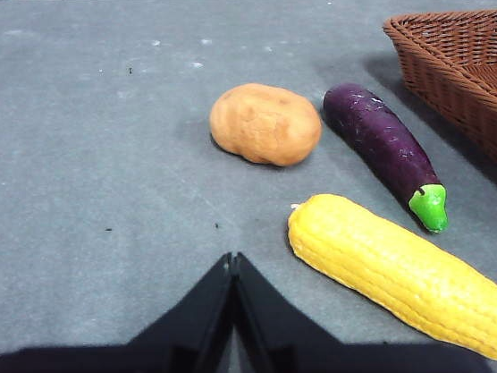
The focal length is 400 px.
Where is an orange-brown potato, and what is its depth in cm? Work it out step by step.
Location: (265, 124)
Endpoints: (209, 114), (320, 135)
Size in pixels = √((320 - 209)² + (135 - 114)²) = 113 px
Physical size ≈ 9.1 cm
Distance from the camera = focal length × physical size / size in pixels = 400 × 9.1 / 113 = 32.2 cm
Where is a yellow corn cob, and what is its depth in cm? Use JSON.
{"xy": [400, 268], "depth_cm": 21.0}
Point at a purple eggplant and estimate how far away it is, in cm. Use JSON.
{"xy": [384, 149], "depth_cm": 31.3}
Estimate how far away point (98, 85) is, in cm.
43.4
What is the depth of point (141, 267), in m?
0.251
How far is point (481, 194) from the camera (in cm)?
31.7
